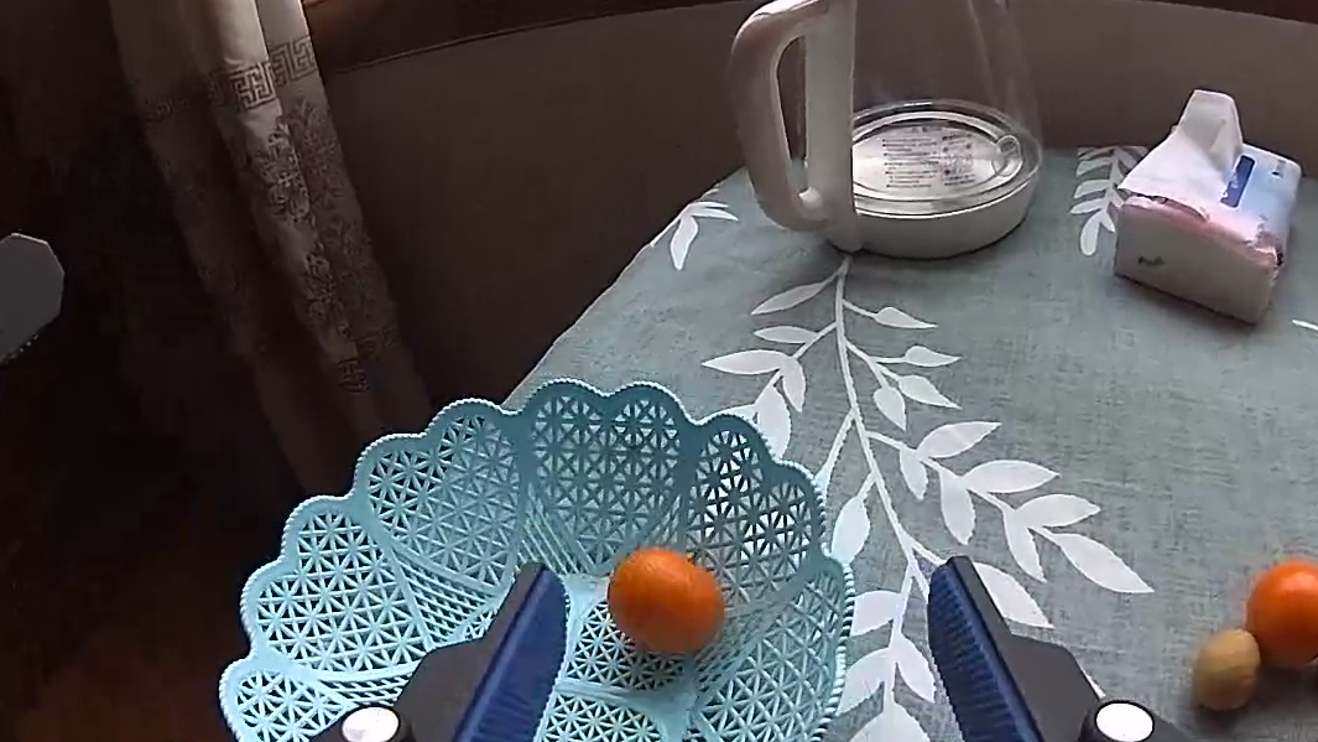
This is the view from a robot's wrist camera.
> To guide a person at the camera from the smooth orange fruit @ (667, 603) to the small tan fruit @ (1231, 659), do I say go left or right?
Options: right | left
right
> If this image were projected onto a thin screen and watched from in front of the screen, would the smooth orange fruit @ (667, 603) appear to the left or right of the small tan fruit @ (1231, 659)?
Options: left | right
left
